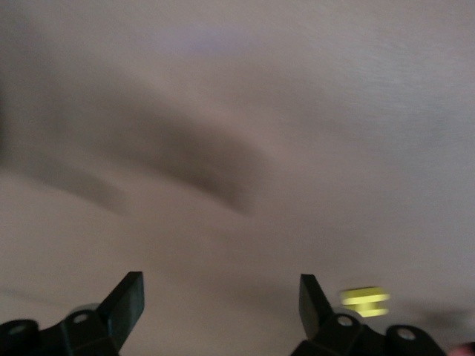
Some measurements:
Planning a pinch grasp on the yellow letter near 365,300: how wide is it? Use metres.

0.041

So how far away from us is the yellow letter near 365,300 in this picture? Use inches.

9.8

